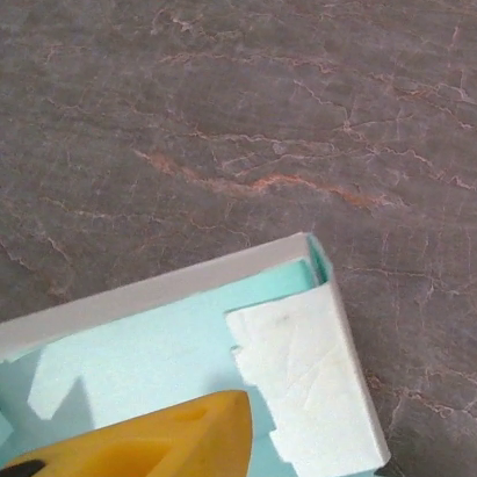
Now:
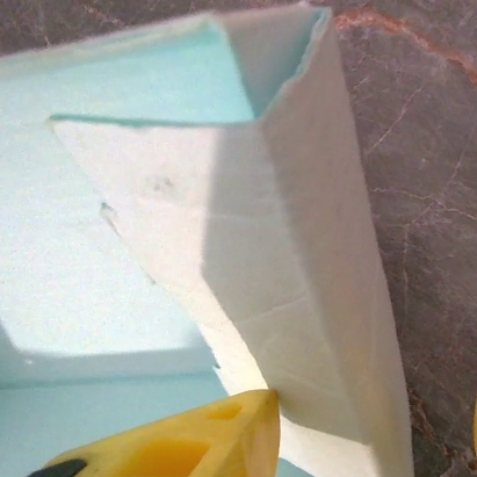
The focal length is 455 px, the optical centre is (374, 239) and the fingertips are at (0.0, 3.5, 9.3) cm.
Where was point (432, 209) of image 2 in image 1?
[346, 272]
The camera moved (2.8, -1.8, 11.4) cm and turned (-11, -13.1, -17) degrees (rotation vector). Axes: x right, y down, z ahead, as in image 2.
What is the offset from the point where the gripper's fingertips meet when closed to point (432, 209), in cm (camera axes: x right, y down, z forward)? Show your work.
In image 1: (346, 272)
Lens distortion: small, but the parallax is too slight for a reliable depth
Estimated depth ~ 14.8 cm
Right of the camera = (x - centre x) * depth / focal length = (432 - 374) * 14.8 / 455 = 1.9 cm
Down from the camera = (y - centre y) * depth / focal length = (209 - 239) * 14.8 / 455 = -1.0 cm
Offset = (right, down, depth) - fingertips = (1.9, -1.0, 14.8) - (0.0, 3.5, 9.3) = (1.9, -4.5, 5.5) cm
Between the fingers? no
